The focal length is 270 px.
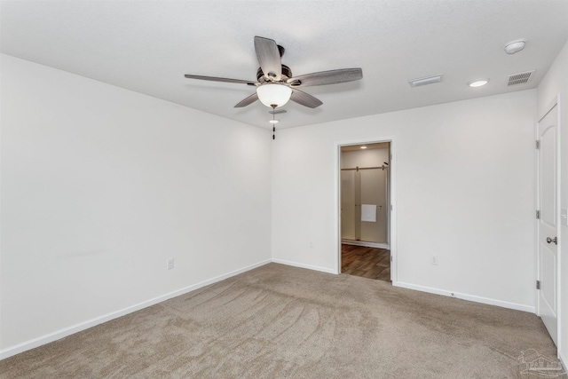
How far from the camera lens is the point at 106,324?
2766 millimetres

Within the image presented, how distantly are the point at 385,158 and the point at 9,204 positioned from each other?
20.7 ft

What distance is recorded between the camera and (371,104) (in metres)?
3.54

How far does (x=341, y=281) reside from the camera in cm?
402

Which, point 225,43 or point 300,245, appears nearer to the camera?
point 225,43

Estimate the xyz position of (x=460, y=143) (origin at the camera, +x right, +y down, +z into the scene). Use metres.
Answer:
(2.20, -0.58, 3.41)

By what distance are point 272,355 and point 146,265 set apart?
1.85 metres

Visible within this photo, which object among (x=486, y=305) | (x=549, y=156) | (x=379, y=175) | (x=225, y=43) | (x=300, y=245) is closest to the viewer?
(x=225, y=43)

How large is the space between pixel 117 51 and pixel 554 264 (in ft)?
13.5

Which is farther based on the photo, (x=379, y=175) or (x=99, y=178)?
(x=379, y=175)

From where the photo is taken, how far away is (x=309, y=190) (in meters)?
4.70

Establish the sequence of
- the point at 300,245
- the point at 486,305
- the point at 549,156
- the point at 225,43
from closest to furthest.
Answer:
the point at 225,43
the point at 549,156
the point at 486,305
the point at 300,245

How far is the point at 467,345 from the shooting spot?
2379 millimetres

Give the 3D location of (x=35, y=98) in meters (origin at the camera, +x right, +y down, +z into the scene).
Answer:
(-2.17, -0.80, 2.38)

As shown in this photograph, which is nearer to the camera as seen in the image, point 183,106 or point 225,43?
point 225,43

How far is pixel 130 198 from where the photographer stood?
3.05 meters

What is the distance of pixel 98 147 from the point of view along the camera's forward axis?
110 inches

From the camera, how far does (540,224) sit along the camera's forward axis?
9.33 feet

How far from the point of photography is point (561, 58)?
7.09 feet

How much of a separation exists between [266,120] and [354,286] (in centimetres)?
280

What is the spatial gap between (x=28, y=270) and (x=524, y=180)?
4993 millimetres

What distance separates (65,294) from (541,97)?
199 inches

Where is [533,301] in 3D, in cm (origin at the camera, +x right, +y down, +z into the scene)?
(275, 123, 301)
